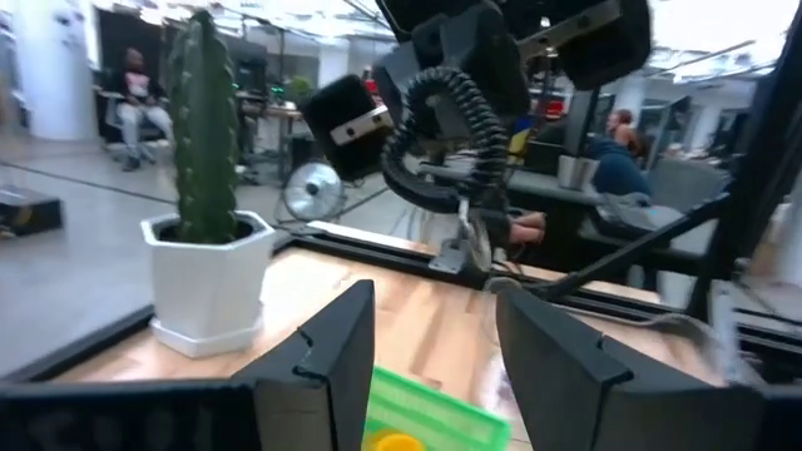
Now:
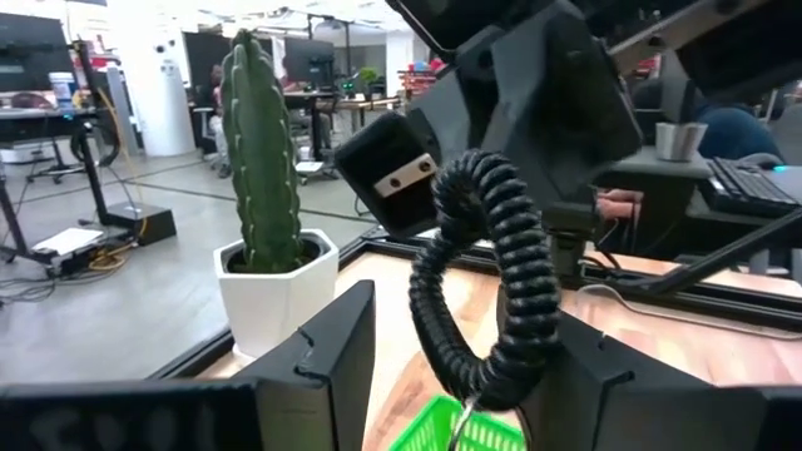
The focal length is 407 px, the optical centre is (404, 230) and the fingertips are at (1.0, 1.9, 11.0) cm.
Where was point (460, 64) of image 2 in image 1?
[415, 39]
